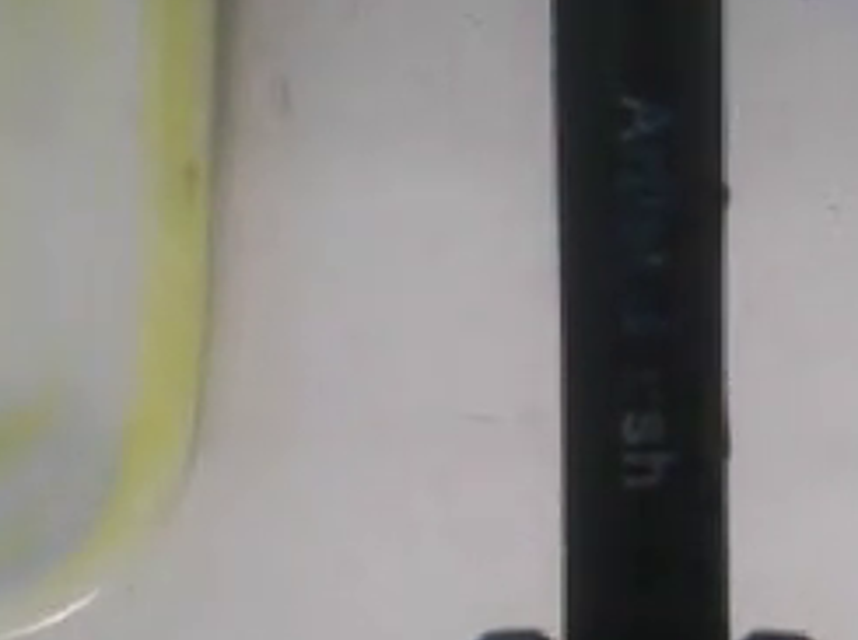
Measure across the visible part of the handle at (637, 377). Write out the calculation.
Physical span: about 1.1 cm
Opposite edges: (562, 378), (723, 376)
Span in the image = sqrt((723 - 562)^2 + (378 - 376)^2) = 161 px
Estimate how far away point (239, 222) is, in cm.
19.8
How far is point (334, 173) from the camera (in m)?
0.196
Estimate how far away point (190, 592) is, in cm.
20.9
